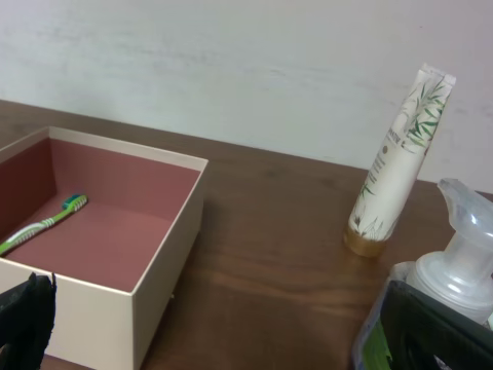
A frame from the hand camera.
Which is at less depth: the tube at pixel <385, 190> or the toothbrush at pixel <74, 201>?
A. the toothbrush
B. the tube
B.
